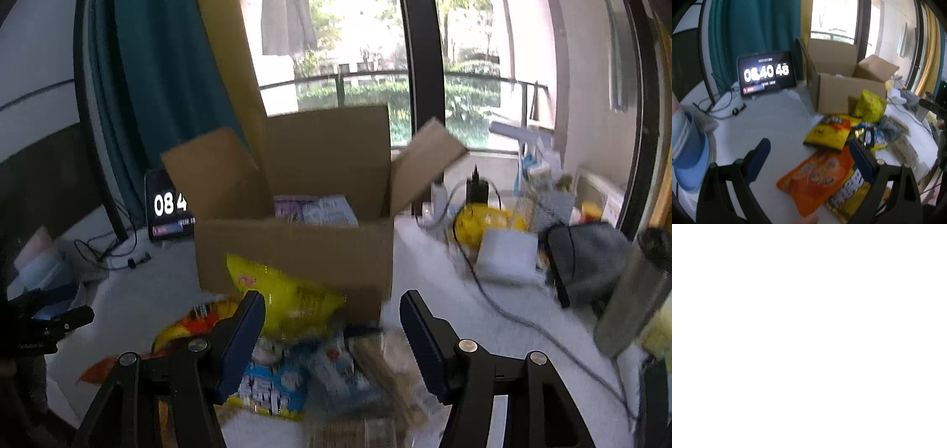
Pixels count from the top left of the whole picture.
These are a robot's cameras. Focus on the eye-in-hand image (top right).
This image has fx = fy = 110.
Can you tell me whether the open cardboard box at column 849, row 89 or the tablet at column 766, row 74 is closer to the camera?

the open cardboard box

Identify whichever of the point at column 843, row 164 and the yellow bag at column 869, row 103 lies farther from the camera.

the yellow bag at column 869, row 103

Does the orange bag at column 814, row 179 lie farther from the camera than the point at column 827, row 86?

nope

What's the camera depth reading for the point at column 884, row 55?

around 1.631 meters

